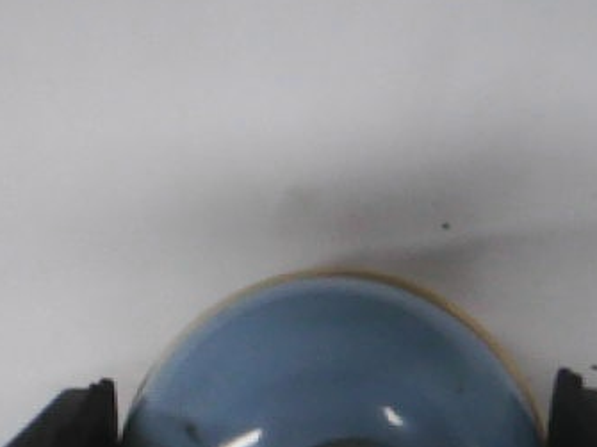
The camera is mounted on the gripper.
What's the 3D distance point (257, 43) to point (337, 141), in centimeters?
~2.5 cm

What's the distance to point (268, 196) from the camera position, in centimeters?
~17.1 cm

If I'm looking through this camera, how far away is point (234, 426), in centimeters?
~9.6 cm

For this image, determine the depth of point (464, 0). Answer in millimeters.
~173 mm

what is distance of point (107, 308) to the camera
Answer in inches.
~6.7 in

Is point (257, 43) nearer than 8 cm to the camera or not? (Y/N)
N

